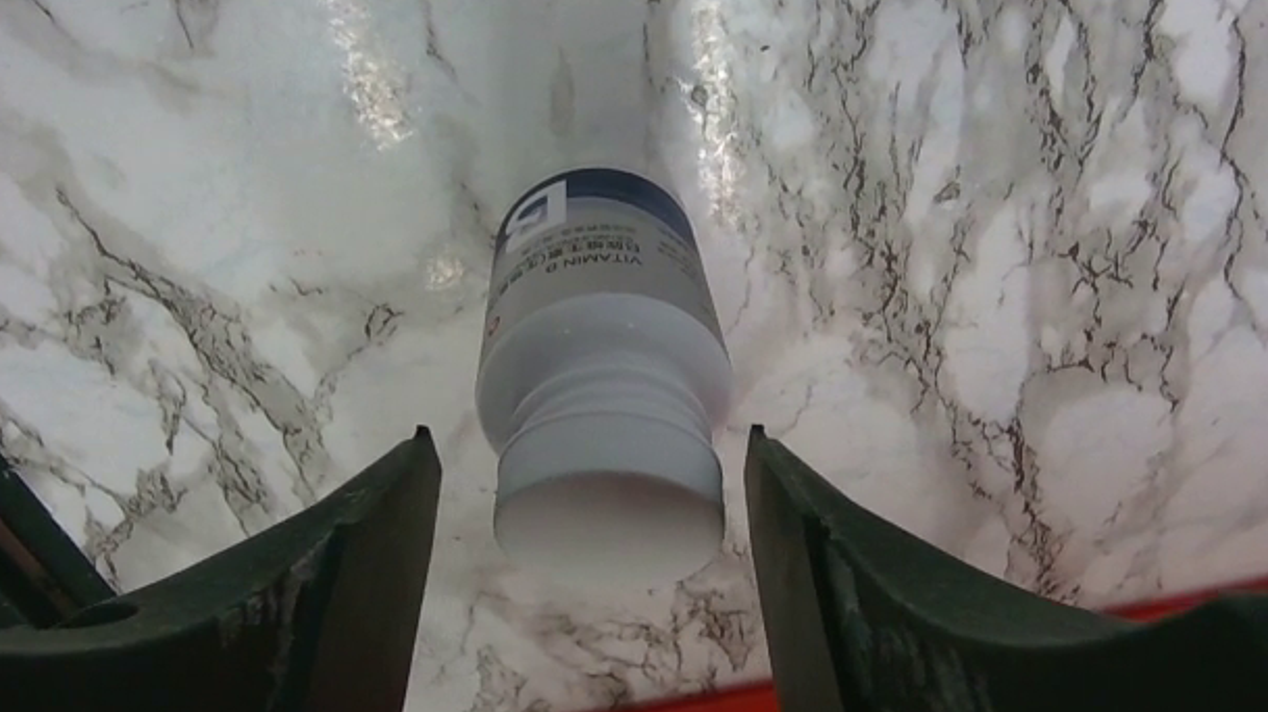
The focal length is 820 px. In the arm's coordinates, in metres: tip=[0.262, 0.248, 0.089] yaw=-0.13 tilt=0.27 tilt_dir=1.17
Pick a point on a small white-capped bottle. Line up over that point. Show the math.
Small white-capped bottle: at (598, 371)
Where the gripper would land: (590, 451)
Gap right in the image ~ 0.002 m
Gap up in the image ~ 0.019 m
Image right, in the arm's axes = (cos(yaw), sin(yaw)) = (cos(-0.13), sin(-0.13)) = (0.992, -0.130)
Image up, in the arm's axes = (-sin(yaw), cos(yaw)) = (0.130, 0.992)
Move = gap right * image right + gap up * image up = 0.002 * (0.992, -0.130) + 0.019 * (0.130, 0.992) = (0.004, 0.019) m
New position = tip + move = (0.262, 0.248) + (0.004, 0.019) = (0.266, 0.267) m
Distance to move = sqrt(0.004**2 + 0.019**2) = 0.019 m
Lined up before moving (within 0.02 m)? 0.019 < 0.02, so yes
